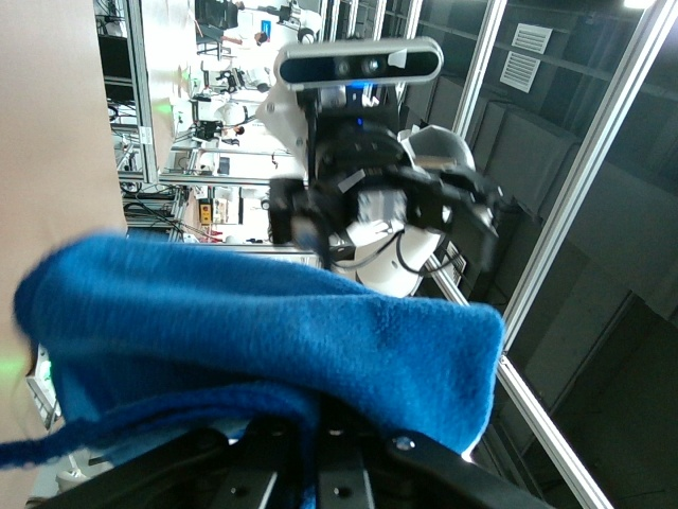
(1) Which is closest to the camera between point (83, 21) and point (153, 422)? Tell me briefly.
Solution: Pretty sure it's point (153, 422).
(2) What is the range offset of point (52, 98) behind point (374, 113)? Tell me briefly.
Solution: by 53.6 centimeters
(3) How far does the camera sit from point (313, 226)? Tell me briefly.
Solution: Depth: 31.1 centimeters.
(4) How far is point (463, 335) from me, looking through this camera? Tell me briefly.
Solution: The camera is 11.2 centimeters from point (463, 335).
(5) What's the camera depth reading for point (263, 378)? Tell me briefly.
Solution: 11.0 centimeters.
